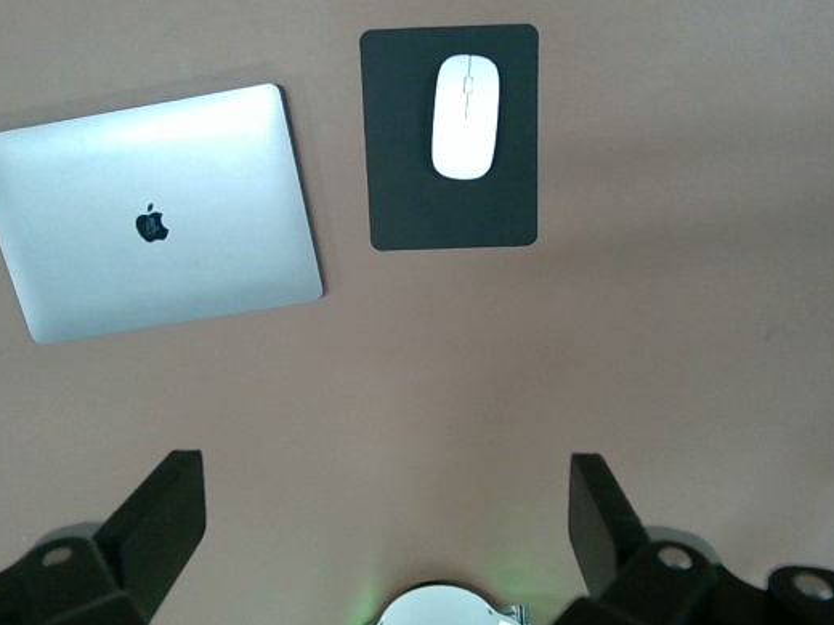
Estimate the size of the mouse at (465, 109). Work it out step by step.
Actual span: about 11.1 cm
Edges: (462, 179), (468, 56)
Span in the image = sqrt((468 - 462)^2 + (179 - 56)^2) = 123 px
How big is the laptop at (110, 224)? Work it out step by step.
Actual span: about 30.6 cm
Edges: (0, 244), (301, 190)
Span in the image = sqrt((301 - 0)^2 + (244 - 190)^2) = 306 px
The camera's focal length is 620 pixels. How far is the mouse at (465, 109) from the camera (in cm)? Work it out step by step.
Depth = focal length * actual span / span in the image = 620 * 11.1 / 123 = 56.0 cm
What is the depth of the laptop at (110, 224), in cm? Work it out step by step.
Depth = focal length * actual span / span in the image = 620 * 30.6 / 306 = 62.0 cm
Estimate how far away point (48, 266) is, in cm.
61.4
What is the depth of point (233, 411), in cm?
65.9
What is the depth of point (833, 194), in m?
0.611
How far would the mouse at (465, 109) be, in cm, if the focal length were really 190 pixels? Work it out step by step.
Depth = focal length * actual span / span in the image = 190 * 11.1 / 123 = 17.1 cm
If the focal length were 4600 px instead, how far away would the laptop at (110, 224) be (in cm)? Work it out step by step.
Depth = focal length * actual span / span in the image = 4600 * 30.6 / 306 = 460.0 cm
